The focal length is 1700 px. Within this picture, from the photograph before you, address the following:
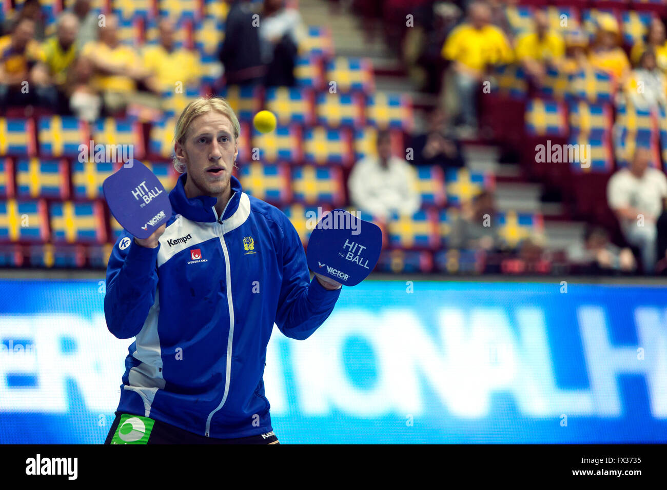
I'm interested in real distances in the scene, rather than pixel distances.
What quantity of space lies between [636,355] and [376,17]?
9824mm

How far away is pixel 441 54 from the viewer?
17.7 metres

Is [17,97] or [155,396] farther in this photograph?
[17,97]

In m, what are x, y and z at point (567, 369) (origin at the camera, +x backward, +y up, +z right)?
(-10.73, -0.79, 1.48)

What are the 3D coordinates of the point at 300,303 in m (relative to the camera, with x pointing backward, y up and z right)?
(-6.11, -0.21, -0.12)

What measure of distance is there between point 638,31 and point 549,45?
6.48 ft

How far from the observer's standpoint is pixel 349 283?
19.6 feet

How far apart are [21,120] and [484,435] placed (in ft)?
19.4

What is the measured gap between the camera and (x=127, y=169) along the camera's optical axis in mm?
5523

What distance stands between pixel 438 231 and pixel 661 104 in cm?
401

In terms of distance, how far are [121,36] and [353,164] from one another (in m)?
2.61

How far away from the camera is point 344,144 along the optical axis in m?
15.9

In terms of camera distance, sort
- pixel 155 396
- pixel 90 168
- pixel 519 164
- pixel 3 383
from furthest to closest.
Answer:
1. pixel 519 164
2. pixel 90 168
3. pixel 3 383
4. pixel 155 396

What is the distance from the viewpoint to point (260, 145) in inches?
609

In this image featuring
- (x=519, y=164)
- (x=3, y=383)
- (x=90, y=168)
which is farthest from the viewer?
(x=519, y=164)

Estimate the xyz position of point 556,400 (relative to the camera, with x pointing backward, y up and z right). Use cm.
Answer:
(-1054, -96, 138)

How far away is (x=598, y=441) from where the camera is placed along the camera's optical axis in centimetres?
1040

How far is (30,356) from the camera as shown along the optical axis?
9.85m

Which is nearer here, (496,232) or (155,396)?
(155,396)

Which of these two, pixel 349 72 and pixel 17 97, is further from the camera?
pixel 349 72

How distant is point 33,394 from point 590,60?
995cm

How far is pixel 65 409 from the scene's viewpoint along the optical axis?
9.62 meters

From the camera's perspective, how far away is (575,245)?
15680 millimetres
